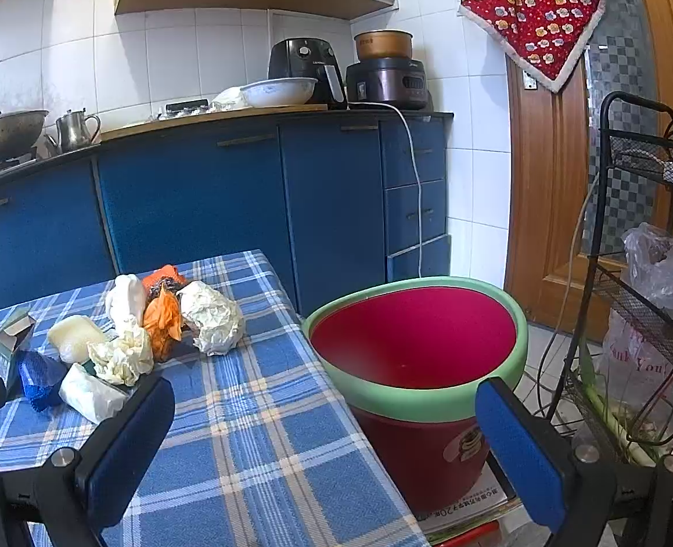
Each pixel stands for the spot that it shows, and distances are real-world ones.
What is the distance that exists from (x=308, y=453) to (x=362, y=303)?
28.9cm

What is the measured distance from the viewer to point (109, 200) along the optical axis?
63.6 centimetres

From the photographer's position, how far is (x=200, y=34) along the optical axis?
105.8 centimetres

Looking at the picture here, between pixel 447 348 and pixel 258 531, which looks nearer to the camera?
pixel 258 531

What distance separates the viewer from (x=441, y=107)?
1.301 m

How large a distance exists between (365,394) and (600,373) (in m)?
0.497

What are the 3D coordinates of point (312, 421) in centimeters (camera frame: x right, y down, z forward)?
(-1.6, 9.9, 22.4)

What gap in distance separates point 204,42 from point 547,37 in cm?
121.0

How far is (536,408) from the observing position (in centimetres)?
85.8

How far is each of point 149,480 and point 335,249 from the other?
0.951 metres

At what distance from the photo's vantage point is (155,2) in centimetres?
84.7

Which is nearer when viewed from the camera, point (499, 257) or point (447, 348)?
point (447, 348)

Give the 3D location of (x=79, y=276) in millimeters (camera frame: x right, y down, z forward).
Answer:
(-560, 6, 631)

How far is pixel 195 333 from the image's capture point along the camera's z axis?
29.4cm

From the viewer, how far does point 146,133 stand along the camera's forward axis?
650 millimetres

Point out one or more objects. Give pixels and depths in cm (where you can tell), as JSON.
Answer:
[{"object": "red bin", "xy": [419, 339], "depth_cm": 48.8}, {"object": "black wire rack", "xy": [657, 311]}, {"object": "wooden door", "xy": [553, 183], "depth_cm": 101.8}]

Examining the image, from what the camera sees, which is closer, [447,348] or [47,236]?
[447,348]

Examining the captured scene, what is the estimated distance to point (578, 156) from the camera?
92.0cm
